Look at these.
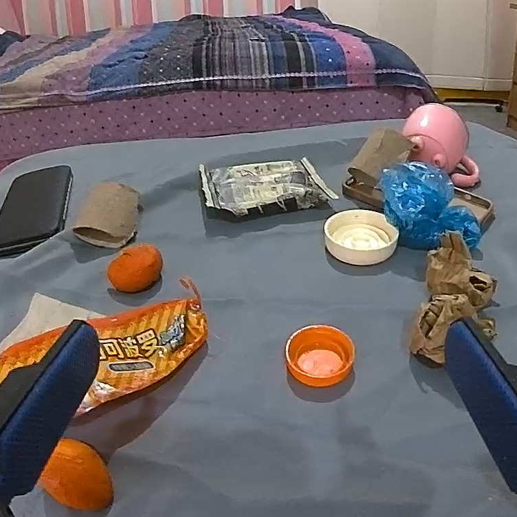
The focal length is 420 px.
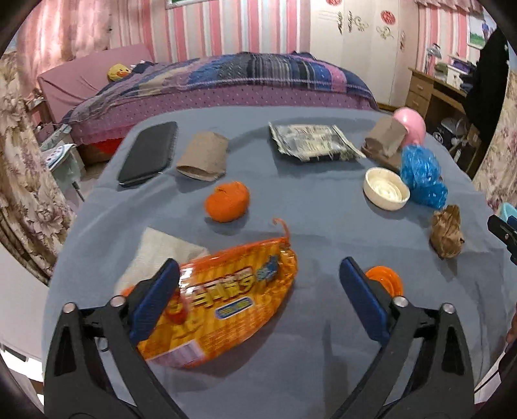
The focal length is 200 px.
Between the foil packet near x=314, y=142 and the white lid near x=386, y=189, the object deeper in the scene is the foil packet.
